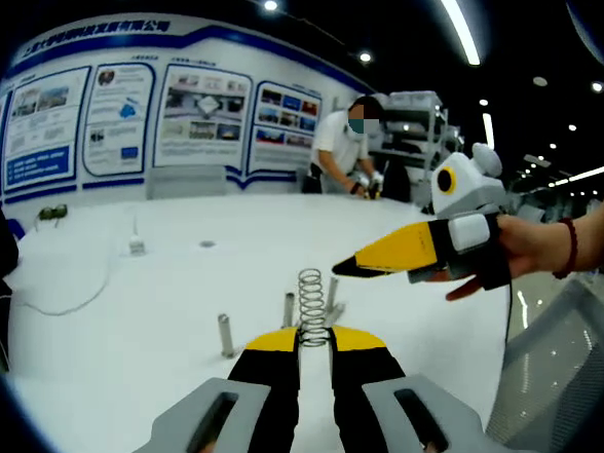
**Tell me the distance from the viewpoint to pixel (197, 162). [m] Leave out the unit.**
1.93

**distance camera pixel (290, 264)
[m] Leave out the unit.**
0.45

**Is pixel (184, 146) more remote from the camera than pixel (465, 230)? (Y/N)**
Y

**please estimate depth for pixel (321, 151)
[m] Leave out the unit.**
1.47

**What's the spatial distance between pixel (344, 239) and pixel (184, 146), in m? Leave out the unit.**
1.90

